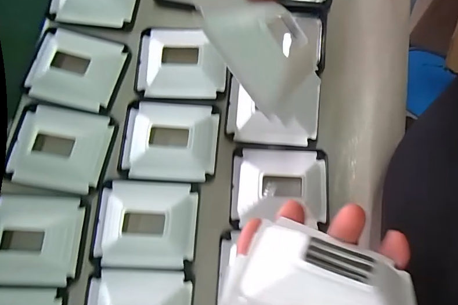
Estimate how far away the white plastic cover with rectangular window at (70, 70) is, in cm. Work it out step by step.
Opposite edges: (33, 61), (118, 84)
Real size ≈ 7.6 cm
Size in pixels = √((118 − 33)² + (84 − 61)²) = 88 px
Focal length ≈ 340 px
Distance from the camera = focal length × real size / size in pixels = 340 × 7.6 / 88 = 29.4 cm
